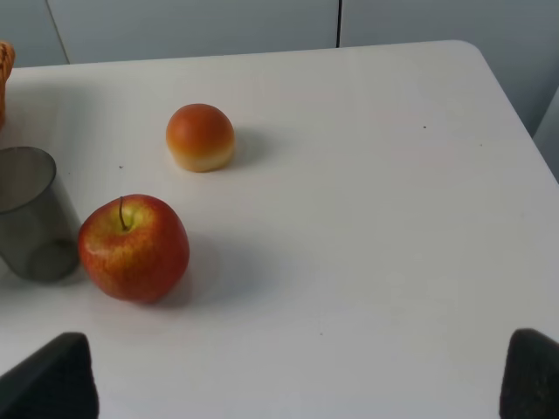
Estimate the distance from the camera to the point at (182, 396). I need it in cm. Number only.
Answer: 37.5
Estimate the distance from the camera to the point at (417, 311). I need it in cm. Number only.
Answer: 41.5
Estimate the distance from the camera to the point at (15, 289). I need it in cm. Number only.
Answer: 43.6
Estimate the distance from the camera to the point at (328, 250). I need it in cm. Number only.
Answer: 45.5
Estimate the distance from the camera to the point at (205, 298). I need it in cm. Number only.
Answer: 42.7
Estimate the distance from the camera to the point at (526, 312). I need it in cm. Number only.
Answer: 41.2
The point at (249, 83) closer than 30 centimetres to the lens? Answer yes or no.
Answer: no
What is the true 3D distance from the point at (205, 298) to the point at (526, 312) in cm? Number only.
Answer: 25.2
